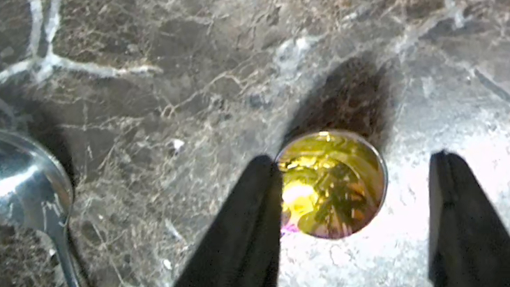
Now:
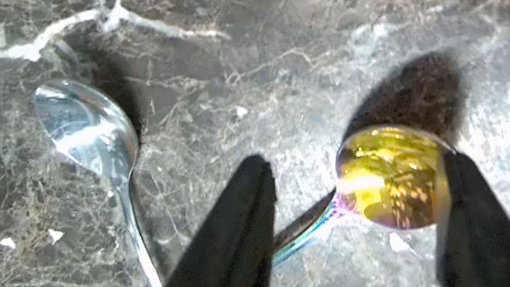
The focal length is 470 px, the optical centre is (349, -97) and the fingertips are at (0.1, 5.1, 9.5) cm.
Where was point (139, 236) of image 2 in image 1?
out of view
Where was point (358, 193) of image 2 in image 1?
[292, 206]
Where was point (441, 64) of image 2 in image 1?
[361, 68]
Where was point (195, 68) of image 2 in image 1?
[129, 106]
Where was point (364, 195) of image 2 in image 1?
[297, 207]
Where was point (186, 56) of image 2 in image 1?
[120, 95]
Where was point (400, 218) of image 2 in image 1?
[336, 226]
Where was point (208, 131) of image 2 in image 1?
[147, 169]
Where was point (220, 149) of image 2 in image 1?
[160, 186]
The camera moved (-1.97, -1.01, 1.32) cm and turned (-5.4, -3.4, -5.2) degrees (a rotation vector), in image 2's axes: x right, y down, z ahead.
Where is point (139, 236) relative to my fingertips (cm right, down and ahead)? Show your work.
In image 1: out of view, so can't triangulate
Depth ≈ 18.6 cm
Right of the camera ≈ -8.3 cm
Down from the camera ≈ 12.3 cm
Offset = (right, down, depth) - fingertips = (-8.3, 12.3, 18.6) - (0.1, 5.1, 9.5) = (-8.4, 7.2, 9.1) cm
Would closing now pinch that exact spot? no
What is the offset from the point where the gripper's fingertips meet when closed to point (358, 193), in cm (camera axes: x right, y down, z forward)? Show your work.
In image 1: (292, 206)
Lens distortion: small
With the camera's turn undone = (292, 206) rotated by (5.4, 3.4, 5.2) degrees = (299, 140)
Parallax in x = 299 - 358 = -59 px
Pixels from centre = 299 - 349 = -50 px
Depth = (focal length · move right - pixels from centre · move ahead) / parallax = (470 · (-1.97) - (-50) · 1.32) / (-59) = (-925.9 - (-66)) / (-59) = -859.9 / (-59) = 14.6 cm
Right of the camera ≈ 0.3 cm
Down from the camera ≈ 8.4 cm
Offset = (right, down, depth) - fingertips = (0.3, 8.4, 14.6) - (0.1, 5.1, 9.5) = (0.2, 3.3, 5.1) cm
Would closing now pinch that exact spot? no
